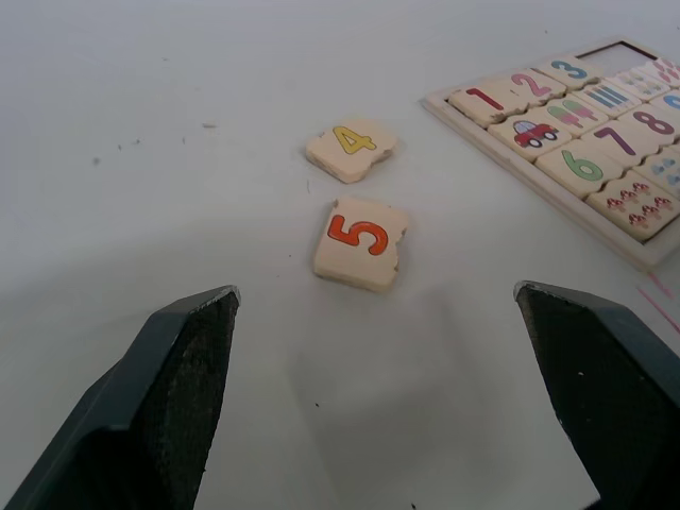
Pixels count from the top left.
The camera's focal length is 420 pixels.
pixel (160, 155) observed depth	0.16m
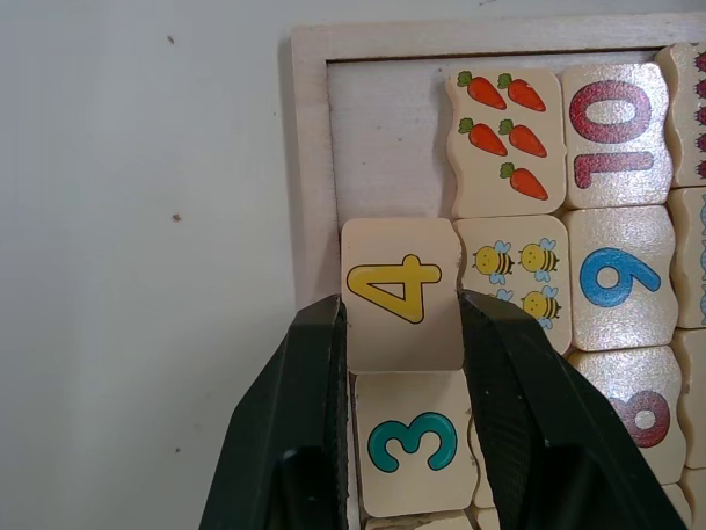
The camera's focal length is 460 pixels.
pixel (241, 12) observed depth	0.11m
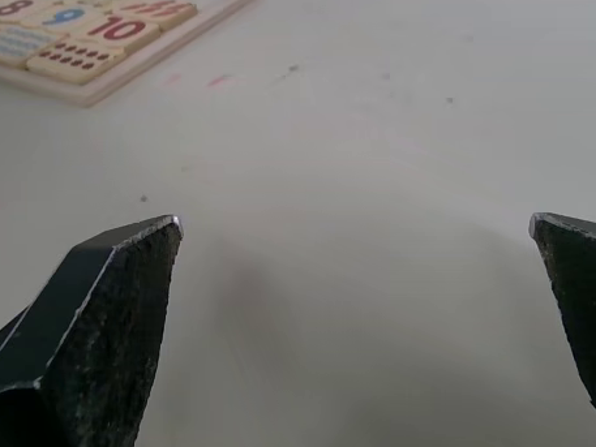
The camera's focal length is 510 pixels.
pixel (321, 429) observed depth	0.10m
